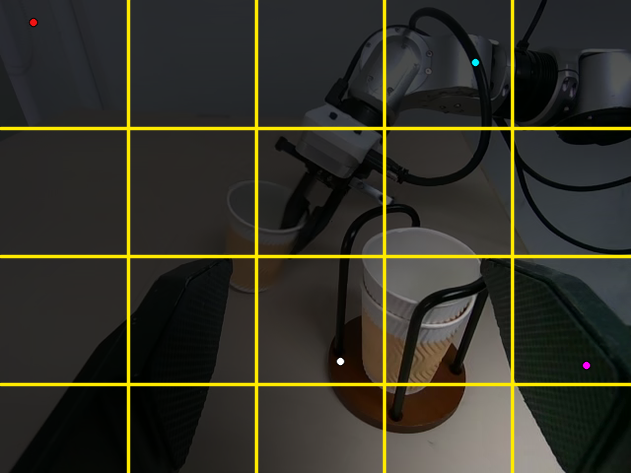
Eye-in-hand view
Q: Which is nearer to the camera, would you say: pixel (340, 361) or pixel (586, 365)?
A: Pixel (586, 365).
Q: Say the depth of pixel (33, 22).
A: 79.5cm.
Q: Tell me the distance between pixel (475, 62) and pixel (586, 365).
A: 27.8cm.
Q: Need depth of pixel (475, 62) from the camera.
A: 28.4cm.
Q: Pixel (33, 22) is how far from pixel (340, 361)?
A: 95.1cm.
